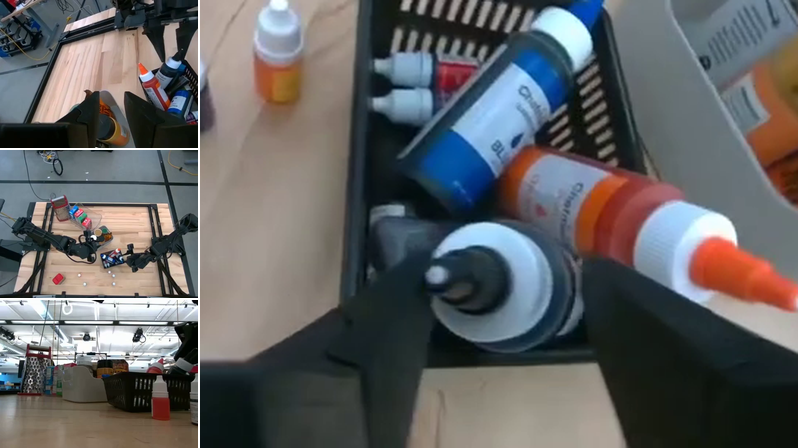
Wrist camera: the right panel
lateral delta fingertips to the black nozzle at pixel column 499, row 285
In the left-right direction, the black nozzle at pixel column 499, row 285 is displaced from the claw by 5 mm to the left.
